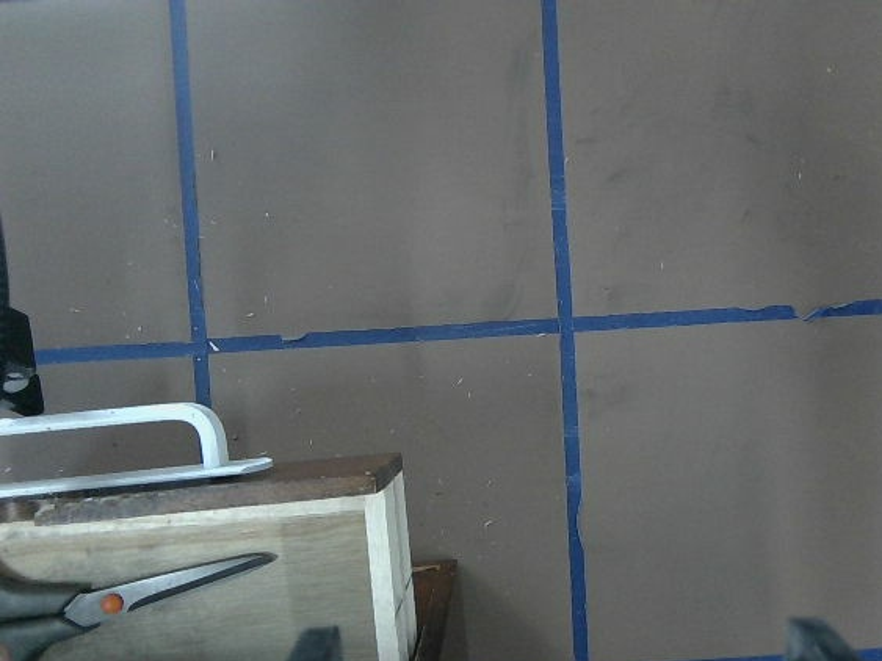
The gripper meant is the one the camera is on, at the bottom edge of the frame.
How much left-right adjustment before the fingers are lined up with the scissors located at (x=43, y=614) in inches? left: 8.9 in
Report the distance the scissors located at (x=43, y=614) lies ahead of the fingertips along the gripper's heading. (Unit: inches) about 6.5 in
